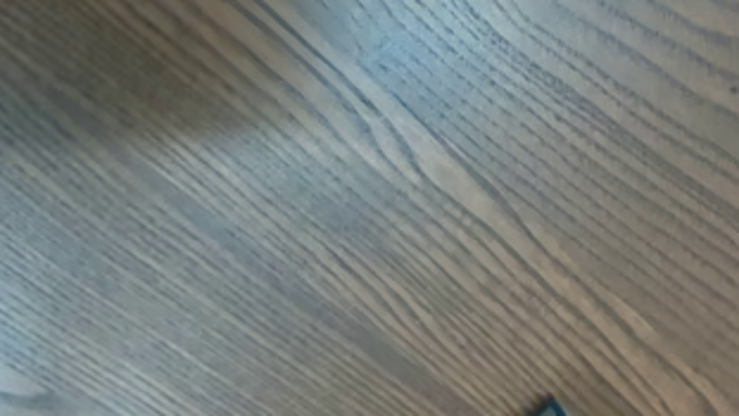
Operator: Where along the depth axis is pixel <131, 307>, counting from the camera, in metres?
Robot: 0.273 metres
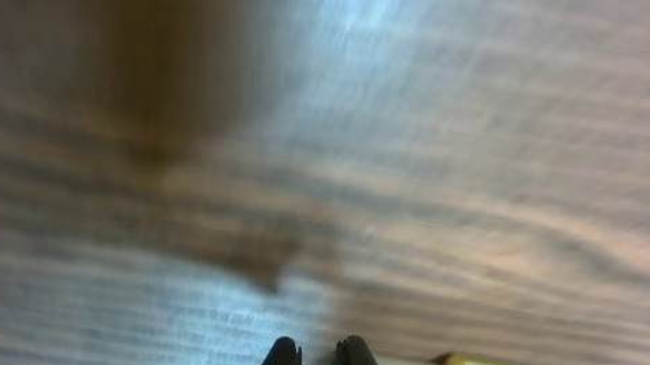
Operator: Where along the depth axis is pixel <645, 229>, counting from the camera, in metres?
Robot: 0.125 metres
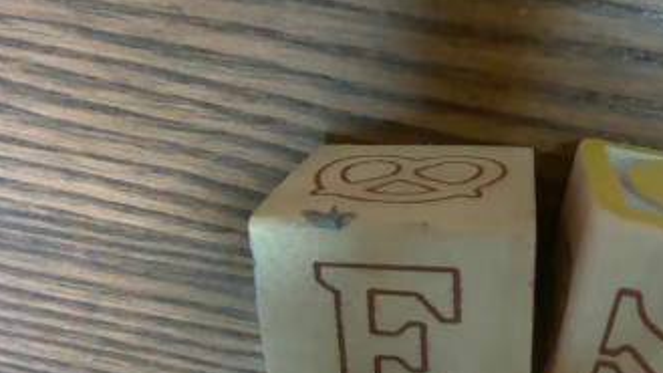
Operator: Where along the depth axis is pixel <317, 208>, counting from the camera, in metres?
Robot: 0.070 metres
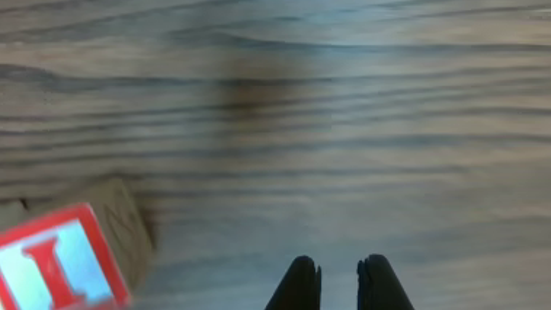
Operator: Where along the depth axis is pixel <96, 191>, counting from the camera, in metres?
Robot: 0.147 metres
